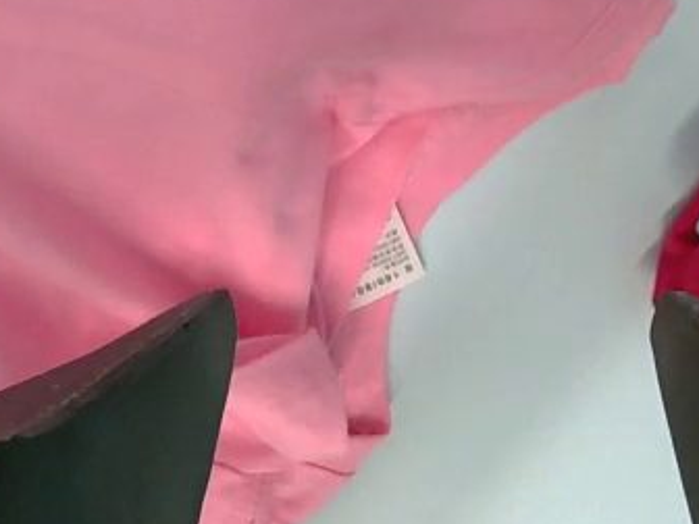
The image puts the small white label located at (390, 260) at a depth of 0.257 meters.
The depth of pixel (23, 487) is 0.084 meters.
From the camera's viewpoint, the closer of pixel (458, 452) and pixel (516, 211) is pixel (516, 211).
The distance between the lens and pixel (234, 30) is 0.216 meters.
